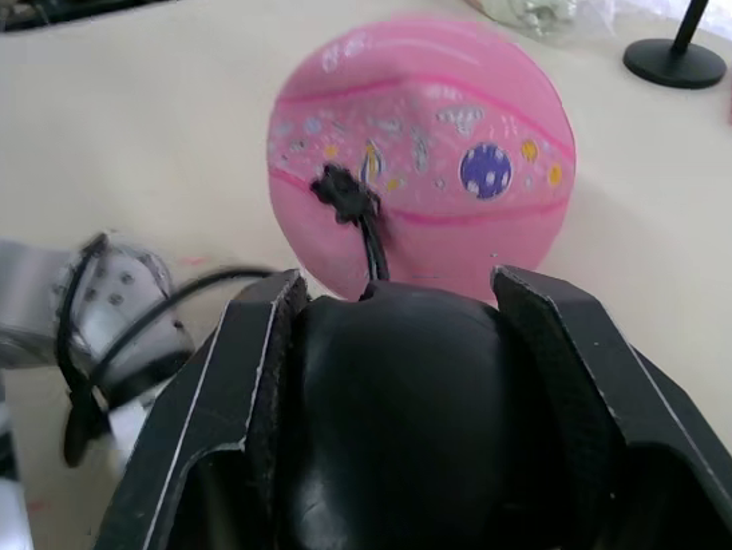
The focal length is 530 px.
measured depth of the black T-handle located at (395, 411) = 69 millimeters.
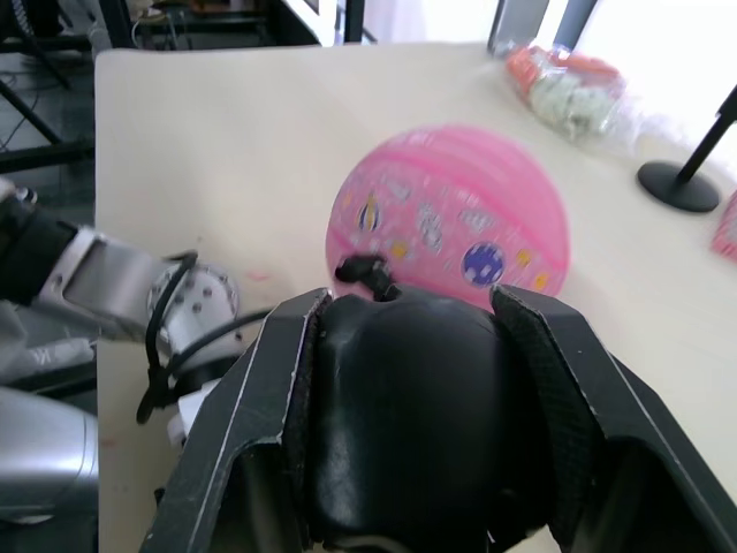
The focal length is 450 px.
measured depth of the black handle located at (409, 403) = 67 millimeters.
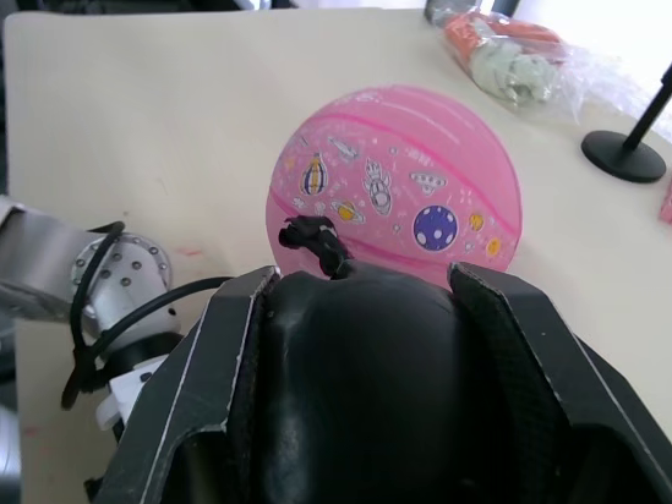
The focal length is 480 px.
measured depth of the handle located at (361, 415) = 65 millimeters.
